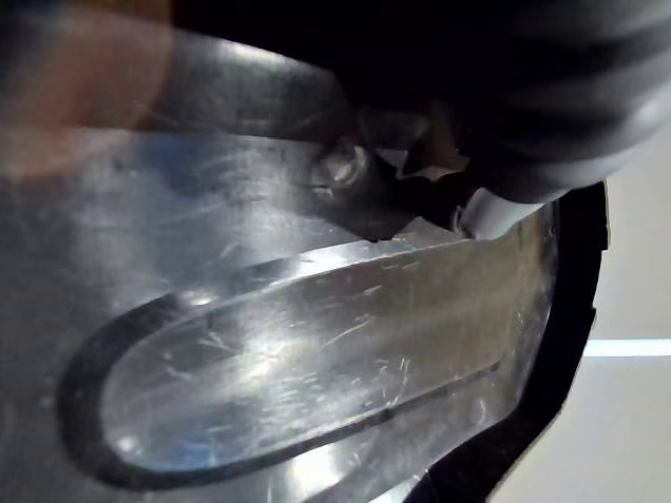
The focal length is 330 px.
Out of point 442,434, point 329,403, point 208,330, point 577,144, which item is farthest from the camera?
point 442,434

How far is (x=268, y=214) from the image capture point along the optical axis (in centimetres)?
8.1

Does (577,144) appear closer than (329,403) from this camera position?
Yes

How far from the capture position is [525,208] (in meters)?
0.076

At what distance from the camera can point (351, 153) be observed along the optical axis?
3.61 inches

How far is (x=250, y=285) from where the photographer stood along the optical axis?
3.09 inches

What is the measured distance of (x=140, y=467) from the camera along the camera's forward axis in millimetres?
69

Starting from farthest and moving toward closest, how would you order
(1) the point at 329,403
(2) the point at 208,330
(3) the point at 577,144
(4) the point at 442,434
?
(4) the point at 442,434
(1) the point at 329,403
(2) the point at 208,330
(3) the point at 577,144

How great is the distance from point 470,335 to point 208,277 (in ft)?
0.347

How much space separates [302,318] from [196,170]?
0.043 meters

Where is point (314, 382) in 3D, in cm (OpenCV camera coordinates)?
(-0.6, 3.7, 9.1)

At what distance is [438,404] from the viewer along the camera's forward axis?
0.122 meters

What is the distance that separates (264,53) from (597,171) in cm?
6.4

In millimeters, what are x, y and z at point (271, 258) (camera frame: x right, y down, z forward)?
(-16, 2, 82)

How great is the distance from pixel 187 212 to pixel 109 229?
0.014 meters

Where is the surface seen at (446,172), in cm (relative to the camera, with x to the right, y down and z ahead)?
(3.1, -2.2, 9.3)

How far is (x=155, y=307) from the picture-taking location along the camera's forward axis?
0.227ft

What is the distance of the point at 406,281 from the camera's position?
4.28 inches

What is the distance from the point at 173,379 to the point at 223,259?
0.091 feet

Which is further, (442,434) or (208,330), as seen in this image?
(442,434)

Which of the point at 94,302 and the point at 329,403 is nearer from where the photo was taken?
the point at 94,302

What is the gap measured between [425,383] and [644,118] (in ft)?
0.329

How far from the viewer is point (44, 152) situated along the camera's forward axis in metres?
0.056
